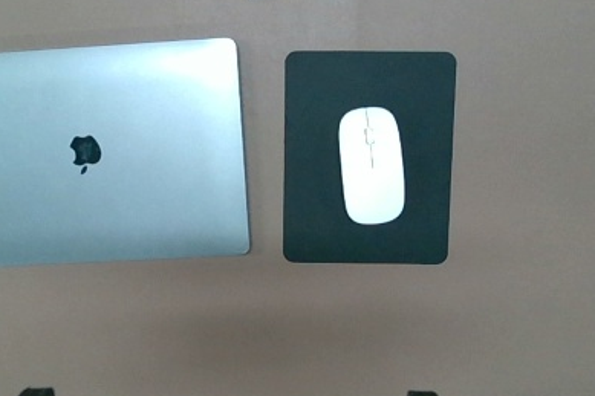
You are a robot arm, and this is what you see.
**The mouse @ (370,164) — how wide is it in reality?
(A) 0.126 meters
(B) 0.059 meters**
B

